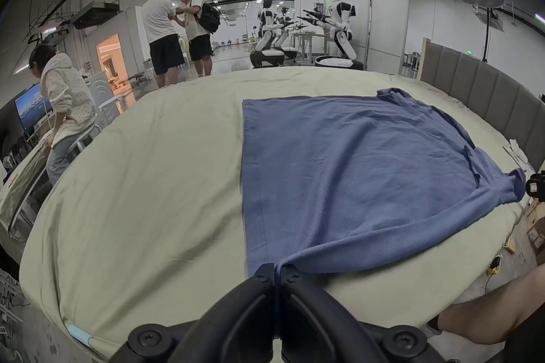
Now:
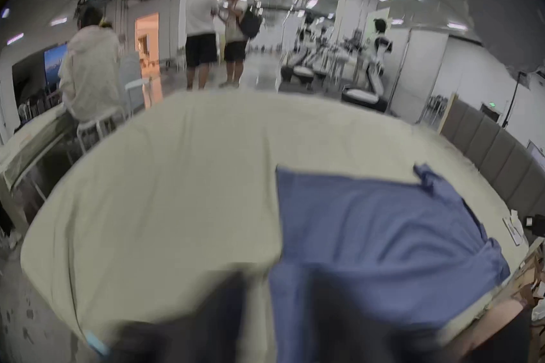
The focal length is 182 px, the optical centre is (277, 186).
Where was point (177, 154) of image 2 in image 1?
[149, 136]
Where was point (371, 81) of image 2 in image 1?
[342, 48]
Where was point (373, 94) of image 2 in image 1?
[346, 59]
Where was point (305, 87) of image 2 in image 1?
[276, 66]
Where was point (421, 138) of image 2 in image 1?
[402, 84]
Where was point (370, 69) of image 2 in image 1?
[338, 36]
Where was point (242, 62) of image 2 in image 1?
[209, 58]
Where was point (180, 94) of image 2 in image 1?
[150, 93]
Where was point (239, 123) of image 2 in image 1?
[209, 98]
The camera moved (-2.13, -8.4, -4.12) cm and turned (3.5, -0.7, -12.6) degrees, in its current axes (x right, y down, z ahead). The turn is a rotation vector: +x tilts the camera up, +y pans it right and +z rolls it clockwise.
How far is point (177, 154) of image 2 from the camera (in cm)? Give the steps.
Match in image 1: (149, 136)
Lens distortion: too large to triangulate
Depth ≈ 42.3 cm
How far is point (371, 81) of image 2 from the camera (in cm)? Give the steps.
Match in image 1: (342, 48)
Lens distortion: too large to triangulate
Depth ≈ 223.8 cm
